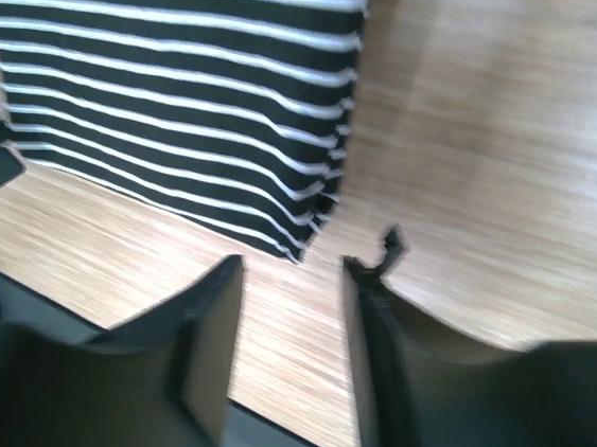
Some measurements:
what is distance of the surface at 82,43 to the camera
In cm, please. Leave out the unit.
16.2
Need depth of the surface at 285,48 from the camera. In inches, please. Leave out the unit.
4.6
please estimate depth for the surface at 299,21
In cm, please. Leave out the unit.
11.3
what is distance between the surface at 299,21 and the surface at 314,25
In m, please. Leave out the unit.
0.005
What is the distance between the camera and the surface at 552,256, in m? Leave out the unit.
0.139
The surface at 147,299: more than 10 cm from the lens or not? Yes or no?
yes
